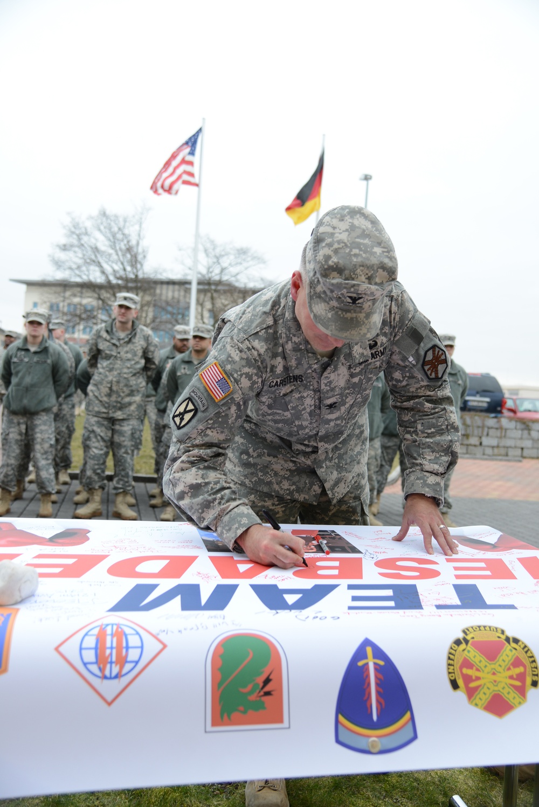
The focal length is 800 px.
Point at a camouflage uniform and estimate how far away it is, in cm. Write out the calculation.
Pixel: (311, 393)
Edge pixels: (198, 521), (401, 286)
Size in pixels = √((401 − 198)² + (521 − 286)²) = 311 px
Actual size ≈ 64.0 cm
Depth = focal length × actual size ÷ size in pixels = 800 × 64.0 ÷ 311 = 164.6 cm
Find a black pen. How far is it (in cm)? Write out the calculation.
Pixel: (277, 528)
Edge pixels: (263, 510), (308, 568)
Size in pixels = √((308 − 263)² + (568 − 510)²) = 73 px
Actual size ≈ 13.9 cm
Depth = focal length × actual size ÷ size in pixels = 800 × 13.9 ÷ 73 = 152.3 cm
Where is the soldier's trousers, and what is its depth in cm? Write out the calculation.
Pixel: (306, 508)
Edge pixels: (240, 495), (368, 516)
Size in pixels = √((368 − 240)² + (516 − 495)²) = 130 px
Actual size ≈ 30.0 cm
Depth = focal length × actual size ÷ size in pixels = 800 × 30.0 ÷ 130 = 184.6 cm
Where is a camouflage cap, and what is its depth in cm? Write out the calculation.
Pixel: (349, 273)
Edge pixels: (347, 340), (350, 205)
Size in pixels = √((350 − 347)² + (340 − 205)²) = 135 px
Actual size ≈ 23.8 cm
Depth = focal length × actual size ÷ size in pixels = 800 × 23.8 ÷ 135 = 141.0 cm
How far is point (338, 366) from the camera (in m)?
1.66
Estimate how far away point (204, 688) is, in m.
1.17
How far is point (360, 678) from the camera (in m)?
1.20
